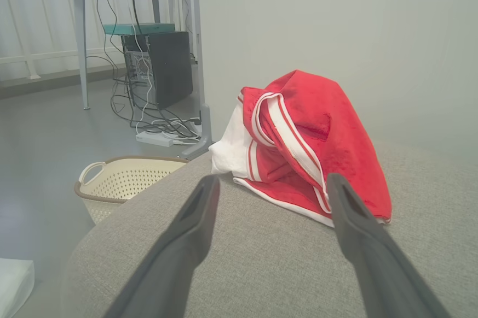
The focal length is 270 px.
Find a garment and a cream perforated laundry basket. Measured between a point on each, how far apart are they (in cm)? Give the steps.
Garment: at (295, 139), depth ≈ 29.6 cm
Cream perforated laundry basket: at (130, 172), depth ≈ 91.5 cm
Gap in the image plane ≈ 51.9 cm
Depth gap = 91.5 - 29.6 = 61.9 cm
Distance = √(gap in the image plane² + depth gap²) = √(51.9² + 61.9²) = 80.8 cm
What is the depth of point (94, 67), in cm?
234.2
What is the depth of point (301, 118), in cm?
30.6
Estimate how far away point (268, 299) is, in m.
0.216
